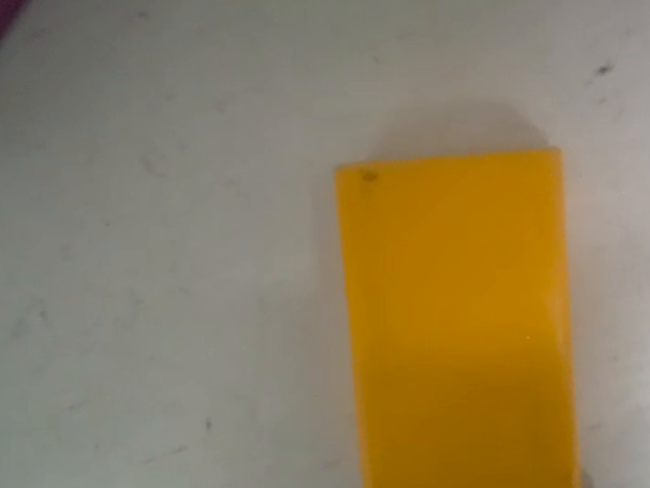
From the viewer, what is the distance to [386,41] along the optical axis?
0.089 meters

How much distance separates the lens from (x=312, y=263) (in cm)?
9.8

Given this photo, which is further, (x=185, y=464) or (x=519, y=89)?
(x=185, y=464)

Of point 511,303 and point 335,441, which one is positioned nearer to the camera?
point 511,303

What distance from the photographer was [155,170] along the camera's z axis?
10.2 centimetres

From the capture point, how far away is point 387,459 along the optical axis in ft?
0.269

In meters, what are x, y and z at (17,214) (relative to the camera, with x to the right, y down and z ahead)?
(-0.045, -0.005, 0.109)

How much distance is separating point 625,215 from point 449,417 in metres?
0.037

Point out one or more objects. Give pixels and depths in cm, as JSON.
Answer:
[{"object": "yellow block", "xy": [466, 378], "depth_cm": 7.8}]

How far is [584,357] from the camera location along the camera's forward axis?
0.088 m

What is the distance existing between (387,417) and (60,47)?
2.77 inches

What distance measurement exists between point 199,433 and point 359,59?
0.060 metres

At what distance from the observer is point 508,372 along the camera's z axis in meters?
0.076

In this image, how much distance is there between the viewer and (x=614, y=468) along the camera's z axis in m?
0.089

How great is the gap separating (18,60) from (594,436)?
0.334 feet

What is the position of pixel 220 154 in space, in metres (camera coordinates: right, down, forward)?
(-0.014, -0.013, 0.099)

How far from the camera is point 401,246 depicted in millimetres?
77
